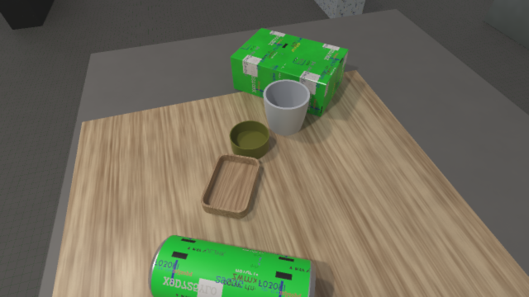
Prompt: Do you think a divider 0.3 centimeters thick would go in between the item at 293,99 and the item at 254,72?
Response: yes

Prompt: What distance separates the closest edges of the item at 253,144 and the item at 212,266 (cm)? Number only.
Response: 12.2

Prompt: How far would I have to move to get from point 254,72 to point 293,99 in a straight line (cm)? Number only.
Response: 6.8

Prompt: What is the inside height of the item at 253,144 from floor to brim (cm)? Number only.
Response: 1.7

